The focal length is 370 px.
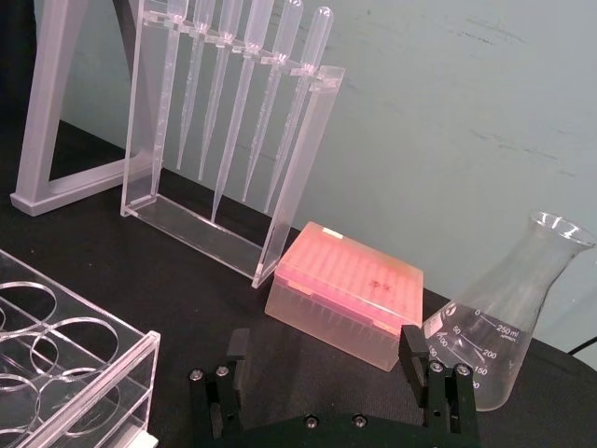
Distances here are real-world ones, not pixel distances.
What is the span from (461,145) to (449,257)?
21.9cm

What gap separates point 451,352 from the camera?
26.8 cm

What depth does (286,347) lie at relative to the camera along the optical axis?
28.1 cm

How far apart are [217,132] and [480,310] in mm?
625

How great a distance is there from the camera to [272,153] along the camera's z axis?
73.1 centimetres

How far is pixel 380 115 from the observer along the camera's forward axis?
2.095 ft

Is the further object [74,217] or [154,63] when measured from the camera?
[74,217]

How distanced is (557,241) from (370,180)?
476mm

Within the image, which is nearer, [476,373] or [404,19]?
[476,373]

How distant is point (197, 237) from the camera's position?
1.147 feet

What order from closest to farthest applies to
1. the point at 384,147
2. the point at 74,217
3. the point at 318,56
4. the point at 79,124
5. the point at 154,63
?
1. the point at 318,56
2. the point at 154,63
3. the point at 74,217
4. the point at 384,147
5. the point at 79,124

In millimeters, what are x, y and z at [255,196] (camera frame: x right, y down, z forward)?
(-90, -61, 783)

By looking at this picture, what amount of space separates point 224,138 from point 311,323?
552mm

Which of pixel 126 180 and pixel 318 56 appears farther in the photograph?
pixel 126 180

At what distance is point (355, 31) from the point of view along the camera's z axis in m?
0.60

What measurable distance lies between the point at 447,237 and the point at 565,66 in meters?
0.32

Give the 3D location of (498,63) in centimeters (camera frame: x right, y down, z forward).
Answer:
(30.5, -24.6, 55.2)

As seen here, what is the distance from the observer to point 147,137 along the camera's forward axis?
12.99 inches

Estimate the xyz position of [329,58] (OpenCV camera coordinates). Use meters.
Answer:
(0.055, -0.285, 0.627)

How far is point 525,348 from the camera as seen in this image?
0.863 feet

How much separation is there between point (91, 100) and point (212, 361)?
2.607 ft

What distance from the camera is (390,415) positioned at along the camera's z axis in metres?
0.26

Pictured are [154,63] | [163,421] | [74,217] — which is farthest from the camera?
[74,217]
